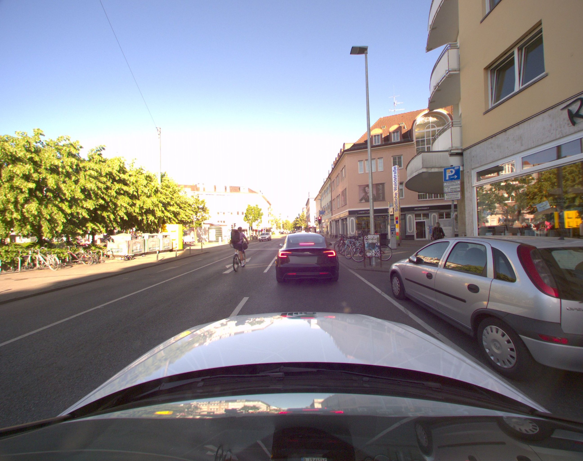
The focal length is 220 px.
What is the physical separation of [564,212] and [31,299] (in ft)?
47.2

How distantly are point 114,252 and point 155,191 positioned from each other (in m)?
6.20

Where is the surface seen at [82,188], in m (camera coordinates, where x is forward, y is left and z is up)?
(11.91, 11.63, 2.20)

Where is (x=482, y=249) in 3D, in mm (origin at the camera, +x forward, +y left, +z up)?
(2712, -2322, -253)

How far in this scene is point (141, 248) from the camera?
1526 cm

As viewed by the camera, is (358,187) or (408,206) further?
(358,187)

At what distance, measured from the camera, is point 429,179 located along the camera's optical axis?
33.5ft

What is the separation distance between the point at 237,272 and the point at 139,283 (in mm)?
3095

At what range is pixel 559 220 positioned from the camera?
5606 millimetres

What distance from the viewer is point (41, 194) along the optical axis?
10678mm

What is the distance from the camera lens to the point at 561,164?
549 cm

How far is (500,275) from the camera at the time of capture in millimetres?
2370

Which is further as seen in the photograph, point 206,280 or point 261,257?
point 261,257

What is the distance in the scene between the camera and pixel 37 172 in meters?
10.2

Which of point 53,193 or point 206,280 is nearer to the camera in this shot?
point 206,280

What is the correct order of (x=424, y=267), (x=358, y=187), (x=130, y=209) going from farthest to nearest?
1. (x=358, y=187)
2. (x=130, y=209)
3. (x=424, y=267)

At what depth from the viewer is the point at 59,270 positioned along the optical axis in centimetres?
1020

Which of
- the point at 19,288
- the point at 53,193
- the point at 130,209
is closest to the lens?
the point at 19,288

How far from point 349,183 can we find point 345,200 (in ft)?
8.35

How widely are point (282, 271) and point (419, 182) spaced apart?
8901mm

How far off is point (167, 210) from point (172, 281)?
49.0 feet

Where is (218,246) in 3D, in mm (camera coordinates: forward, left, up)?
(27201, 9674, -2098)

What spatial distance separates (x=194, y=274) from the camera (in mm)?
8144
